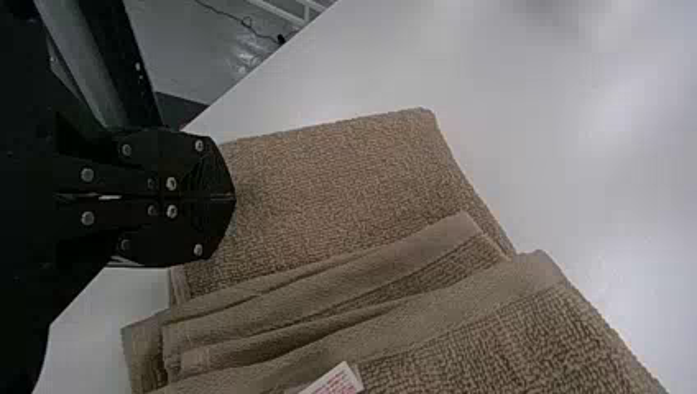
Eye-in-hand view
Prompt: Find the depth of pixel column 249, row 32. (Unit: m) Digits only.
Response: 1.680

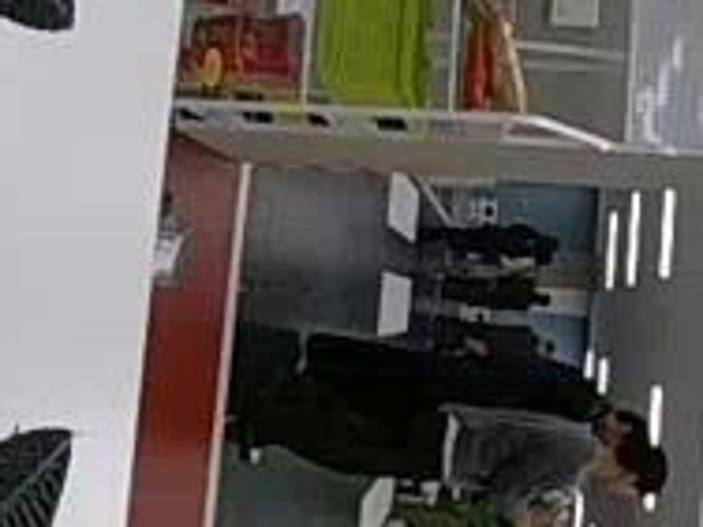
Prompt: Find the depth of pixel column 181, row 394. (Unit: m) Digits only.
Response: 2.867

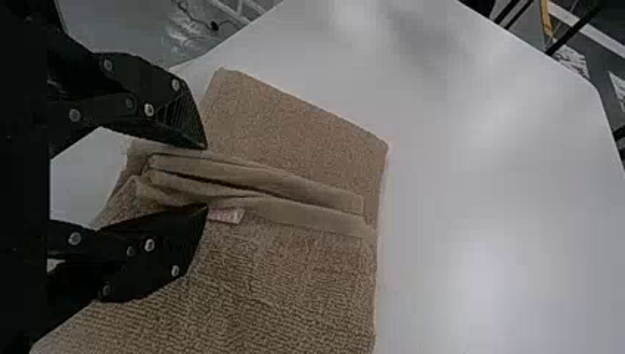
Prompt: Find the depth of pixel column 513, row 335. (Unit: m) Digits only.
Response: 0.275

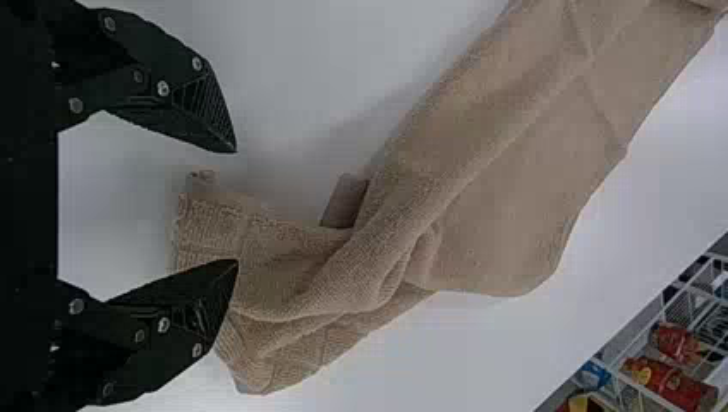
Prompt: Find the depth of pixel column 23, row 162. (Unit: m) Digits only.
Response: 0.090

